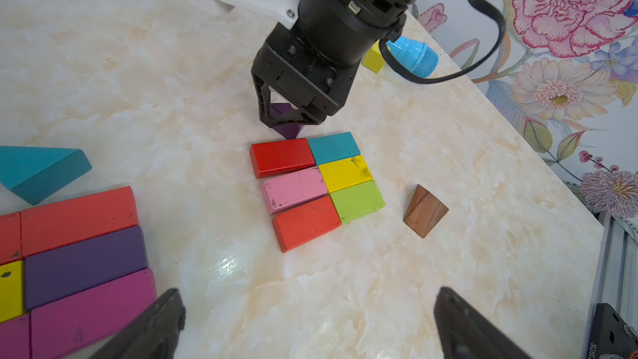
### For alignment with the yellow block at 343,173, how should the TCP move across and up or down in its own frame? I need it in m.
0.03 m right, 0.05 m down

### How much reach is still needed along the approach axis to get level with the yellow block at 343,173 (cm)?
17 cm

